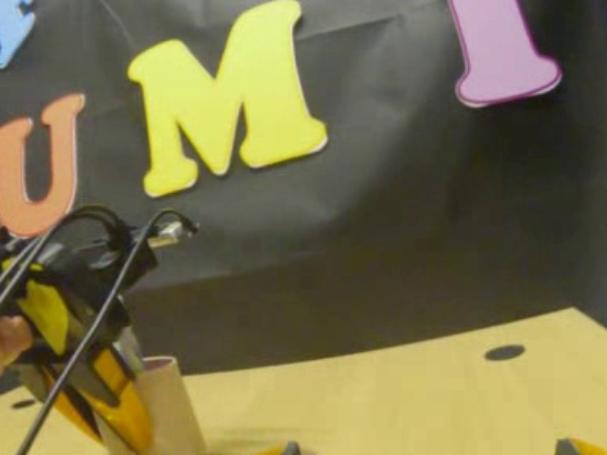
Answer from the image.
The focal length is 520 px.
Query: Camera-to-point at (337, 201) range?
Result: 630 mm
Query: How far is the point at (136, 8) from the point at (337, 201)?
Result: 508 mm
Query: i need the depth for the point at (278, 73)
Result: 662 mm
